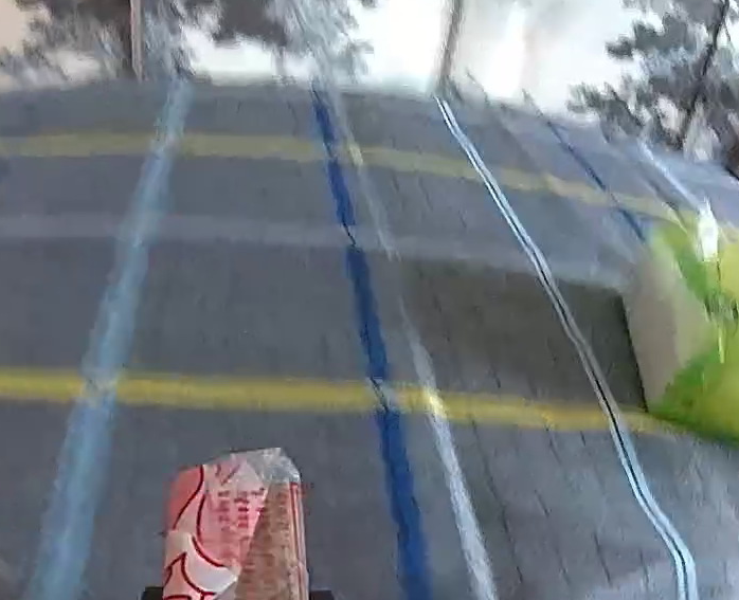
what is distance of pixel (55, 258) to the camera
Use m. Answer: It's about 0.28 meters away.
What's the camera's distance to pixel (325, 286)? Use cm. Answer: 29 centimeters.
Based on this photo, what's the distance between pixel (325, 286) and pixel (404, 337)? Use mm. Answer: It's about 44 millimeters.
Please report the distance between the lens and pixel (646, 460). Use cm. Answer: About 25 centimeters from the camera.
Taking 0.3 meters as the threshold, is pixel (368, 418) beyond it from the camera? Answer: No.
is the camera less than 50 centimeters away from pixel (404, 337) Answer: Yes.
